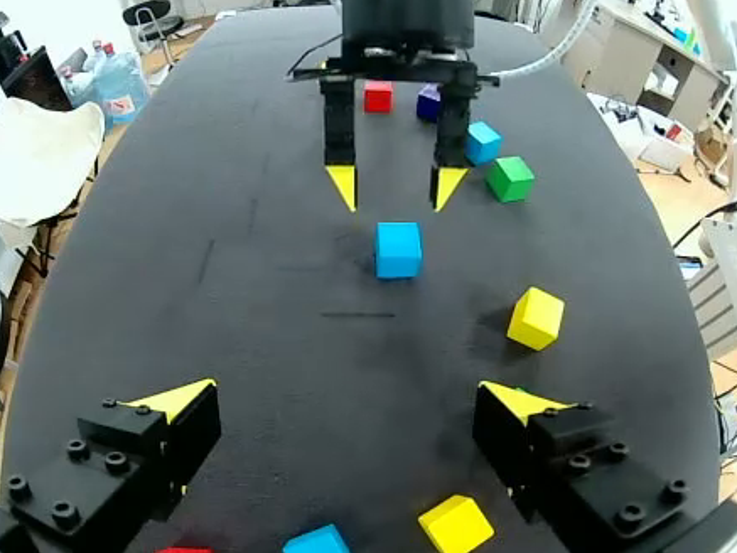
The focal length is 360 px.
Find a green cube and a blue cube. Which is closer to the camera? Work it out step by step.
Green cube: at (510, 177), depth ~ 28.9 cm
Blue cube: at (398, 248), depth ~ 24.9 cm
Compare the depths: 24.9 < 28.9
Closer: blue cube
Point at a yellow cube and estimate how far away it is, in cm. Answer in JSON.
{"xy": [454, 526], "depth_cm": 14.9}
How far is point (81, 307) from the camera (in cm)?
25.2
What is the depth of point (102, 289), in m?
0.263
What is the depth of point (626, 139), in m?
1.413
